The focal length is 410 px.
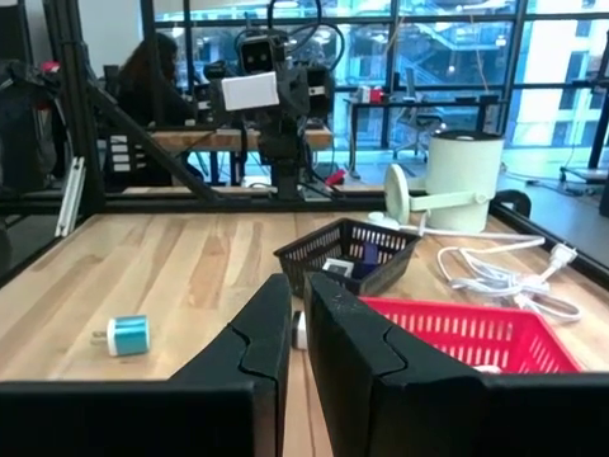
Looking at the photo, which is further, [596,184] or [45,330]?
[596,184]

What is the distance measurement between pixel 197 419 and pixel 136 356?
0.38 meters

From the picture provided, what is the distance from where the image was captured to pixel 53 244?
23.44 inches

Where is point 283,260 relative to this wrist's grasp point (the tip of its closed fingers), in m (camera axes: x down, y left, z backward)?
(0.019, 0.025, -0.359)

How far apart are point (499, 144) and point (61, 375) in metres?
0.62

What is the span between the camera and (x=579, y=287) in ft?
1.68

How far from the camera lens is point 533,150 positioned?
15.607 feet

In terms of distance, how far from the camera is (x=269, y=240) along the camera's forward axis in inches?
24.93

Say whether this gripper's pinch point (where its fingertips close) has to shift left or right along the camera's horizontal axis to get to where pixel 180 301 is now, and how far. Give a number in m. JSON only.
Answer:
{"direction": "left", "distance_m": 0.142}

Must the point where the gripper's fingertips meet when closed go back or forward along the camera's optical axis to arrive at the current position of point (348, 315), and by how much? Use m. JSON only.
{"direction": "back", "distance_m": 0.029}

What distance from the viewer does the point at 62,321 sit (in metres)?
0.41

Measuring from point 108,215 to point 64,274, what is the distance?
23.7 centimetres

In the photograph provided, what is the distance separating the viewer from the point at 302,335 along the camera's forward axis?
14.87 inches

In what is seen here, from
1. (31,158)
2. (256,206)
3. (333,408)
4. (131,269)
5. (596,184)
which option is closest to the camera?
(333,408)

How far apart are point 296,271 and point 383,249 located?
130 millimetres

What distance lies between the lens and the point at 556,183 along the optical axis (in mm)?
3851

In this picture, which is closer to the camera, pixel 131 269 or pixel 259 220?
pixel 131 269

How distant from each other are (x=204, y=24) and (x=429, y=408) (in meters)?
4.29

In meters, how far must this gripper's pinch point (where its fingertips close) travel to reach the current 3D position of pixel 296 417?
0.24

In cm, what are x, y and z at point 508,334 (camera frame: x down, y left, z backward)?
(8.8, -16.8, -35.9)

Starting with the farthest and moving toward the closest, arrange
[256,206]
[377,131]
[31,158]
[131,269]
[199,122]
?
1. [377,131]
2. [31,158]
3. [199,122]
4. [256,206]
5. [131,269]

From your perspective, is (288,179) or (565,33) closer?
(288,179)

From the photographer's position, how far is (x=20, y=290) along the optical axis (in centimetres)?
46.5

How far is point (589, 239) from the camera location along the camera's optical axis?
2.80 m

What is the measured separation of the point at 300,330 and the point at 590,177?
163.65 inches

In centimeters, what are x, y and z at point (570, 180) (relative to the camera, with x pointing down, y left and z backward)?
(-42.7, -235.7, -388.8)

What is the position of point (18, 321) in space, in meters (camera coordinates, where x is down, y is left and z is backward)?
(0.100, 0.305, -0.408)
